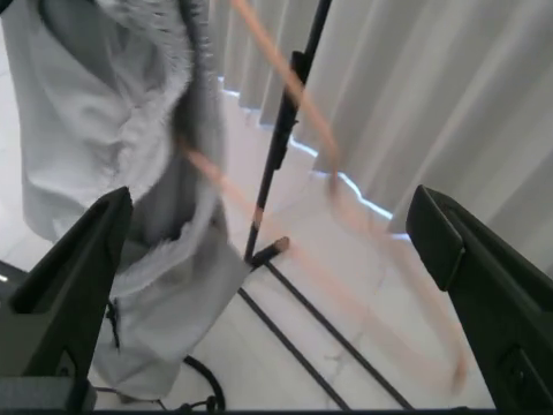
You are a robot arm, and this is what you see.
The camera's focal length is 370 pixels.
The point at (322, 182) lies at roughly 1637 mm from the camera.
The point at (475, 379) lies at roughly 1160 mm from the camera.
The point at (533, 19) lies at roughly 976 mm from the camera.
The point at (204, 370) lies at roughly 994 mm from the camera.
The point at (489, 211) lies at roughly 1246 mm from the camera.
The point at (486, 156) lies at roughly 1192 mm from the camera.
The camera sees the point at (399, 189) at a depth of 1485 mm.
